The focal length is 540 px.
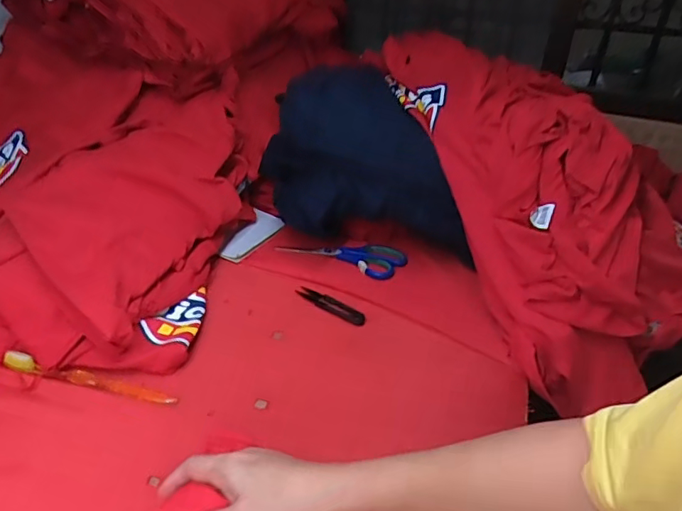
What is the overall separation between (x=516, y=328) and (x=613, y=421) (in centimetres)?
28.2

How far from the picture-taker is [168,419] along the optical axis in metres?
0.509

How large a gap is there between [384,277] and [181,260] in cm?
26.5

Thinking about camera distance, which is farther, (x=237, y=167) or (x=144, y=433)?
(x=237, y=167)

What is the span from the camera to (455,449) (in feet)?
1.313

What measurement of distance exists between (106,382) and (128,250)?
14.7cm

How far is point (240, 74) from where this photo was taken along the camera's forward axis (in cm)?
87.6

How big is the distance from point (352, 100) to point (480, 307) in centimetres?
33.4

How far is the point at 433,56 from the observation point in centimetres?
75.0

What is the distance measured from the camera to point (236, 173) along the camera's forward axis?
771 mm

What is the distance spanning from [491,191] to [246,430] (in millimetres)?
393

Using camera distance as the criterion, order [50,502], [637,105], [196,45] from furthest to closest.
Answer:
[637,105]
[196,45]
[50,502]

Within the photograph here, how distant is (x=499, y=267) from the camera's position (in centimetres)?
64.7

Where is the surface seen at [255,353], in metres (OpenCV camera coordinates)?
(-0.096, 0.109, 0.602)

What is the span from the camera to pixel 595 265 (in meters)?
0.595

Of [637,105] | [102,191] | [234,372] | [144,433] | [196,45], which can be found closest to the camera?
[144,433]

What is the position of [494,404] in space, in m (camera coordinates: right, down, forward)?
(0.166, 0.161, 0.580)

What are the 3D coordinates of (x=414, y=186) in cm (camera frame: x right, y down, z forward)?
(9.8, -9.2, 71.6)

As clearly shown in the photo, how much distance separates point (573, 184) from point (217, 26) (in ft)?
2.649

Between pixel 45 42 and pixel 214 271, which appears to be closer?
pixel 214 271

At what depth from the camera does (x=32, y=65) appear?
2.819ft

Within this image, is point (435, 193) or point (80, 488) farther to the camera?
point (435, 193)

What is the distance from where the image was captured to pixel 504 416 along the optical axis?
56.2 cm
